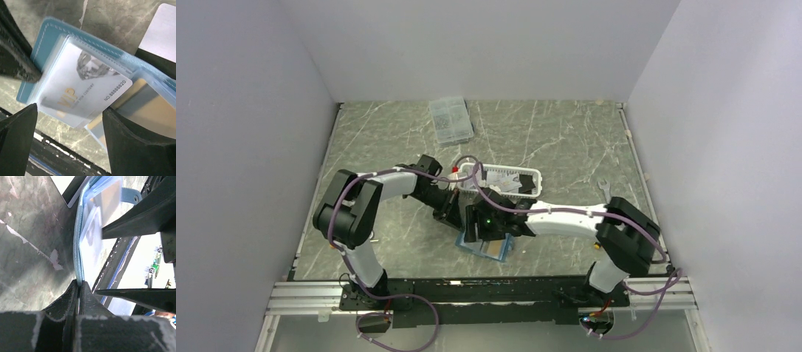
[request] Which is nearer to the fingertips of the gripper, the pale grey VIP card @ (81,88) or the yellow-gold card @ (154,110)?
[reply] The pale grey VIP card is nearer.
